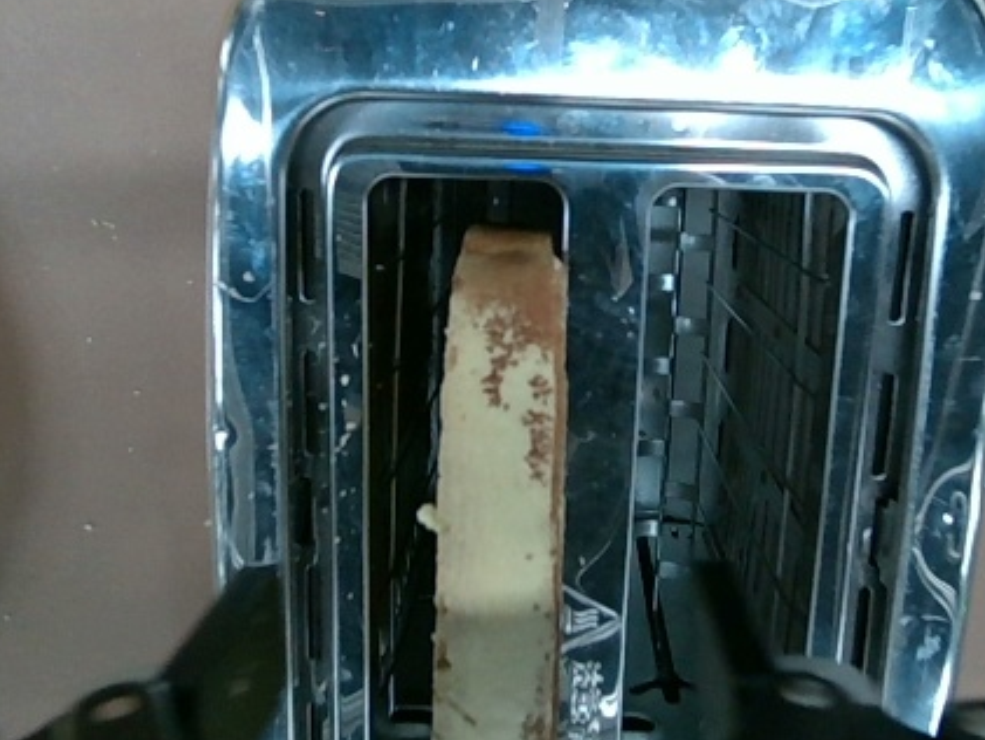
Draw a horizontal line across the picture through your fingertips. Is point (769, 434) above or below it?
above
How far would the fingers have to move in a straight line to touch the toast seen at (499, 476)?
4.4 cm
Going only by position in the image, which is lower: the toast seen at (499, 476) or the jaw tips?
the jaw tips
